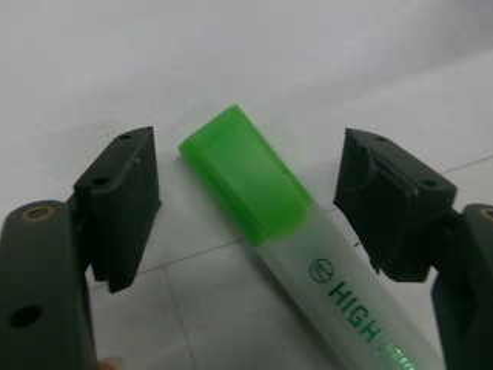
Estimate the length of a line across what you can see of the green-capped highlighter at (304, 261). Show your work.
Actual size ≈ 2.3 cm
Edge pixels: (280, 281), (339, 234)
Size in pixels = sqrt((339 - 280)^2 + (281 - 234)^2) = 75 px
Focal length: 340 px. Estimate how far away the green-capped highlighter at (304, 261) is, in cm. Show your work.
Depth = focal length * actual size / size in pixels = 340 * 2.3 / 75 = 10.4 cm
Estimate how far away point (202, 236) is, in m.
0.111
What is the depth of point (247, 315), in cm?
10.9
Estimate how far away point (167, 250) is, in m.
0.109
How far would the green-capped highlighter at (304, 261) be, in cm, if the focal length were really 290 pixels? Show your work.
Depth = focal length * actual size / size in pixels = 290 * 2.3 / 75 = 8.9 cm
